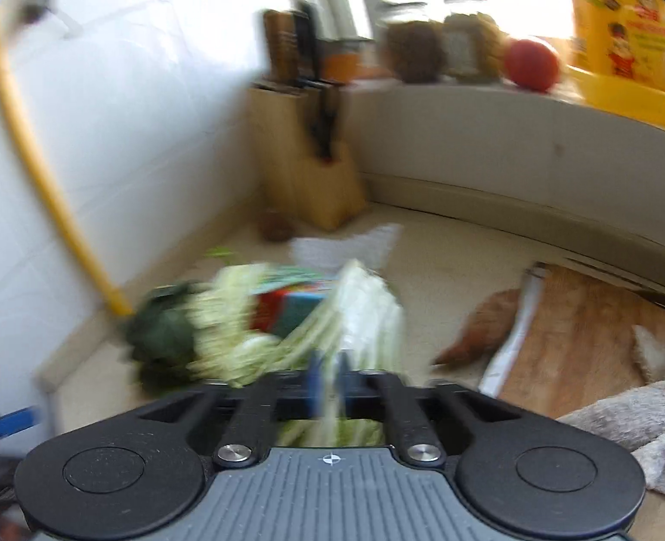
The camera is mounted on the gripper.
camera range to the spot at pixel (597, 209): 24.9 cm
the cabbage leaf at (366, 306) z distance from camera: 17.0 cm
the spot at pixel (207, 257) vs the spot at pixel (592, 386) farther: The spot at pixel (207, 257)
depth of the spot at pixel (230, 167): 48.7 cm
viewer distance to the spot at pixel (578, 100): 20.7 cm
